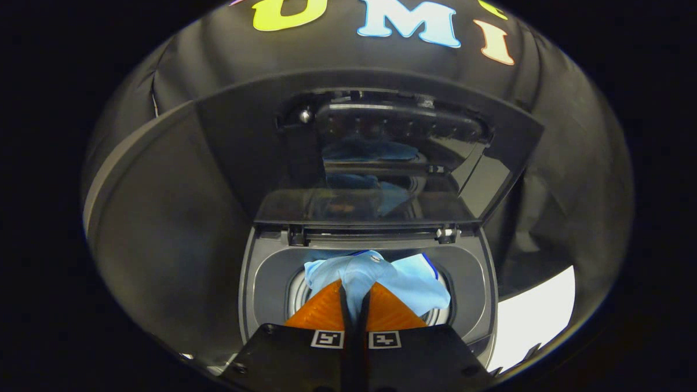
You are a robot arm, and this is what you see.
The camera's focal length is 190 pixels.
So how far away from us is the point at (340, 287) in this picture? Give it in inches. 4.8 inches.
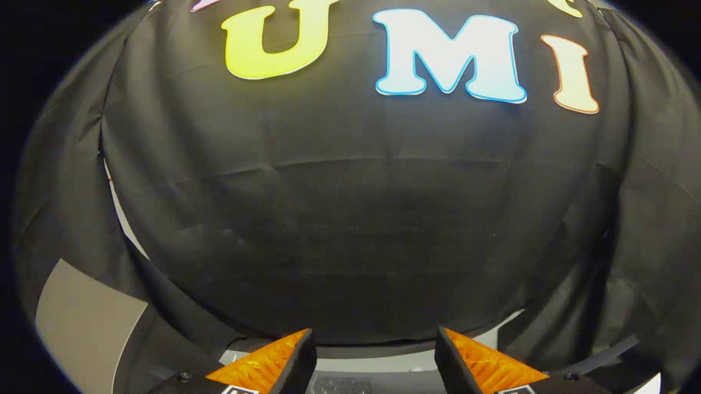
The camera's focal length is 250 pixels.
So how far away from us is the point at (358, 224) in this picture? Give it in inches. 26.4 inches.
